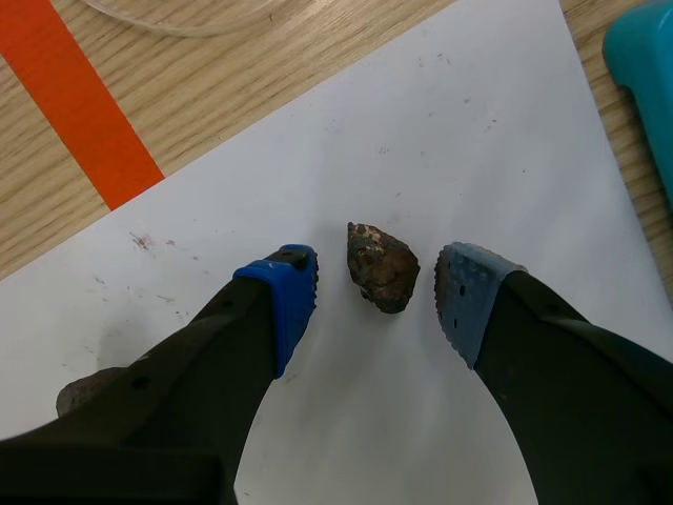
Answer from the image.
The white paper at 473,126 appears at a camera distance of 12 cm.
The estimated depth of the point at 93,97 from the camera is 11 cm.
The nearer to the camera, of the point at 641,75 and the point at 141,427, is the point at 141,427.
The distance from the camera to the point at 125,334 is 13 cm.
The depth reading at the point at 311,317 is 13 cm.
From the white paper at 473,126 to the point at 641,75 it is 4 cm.
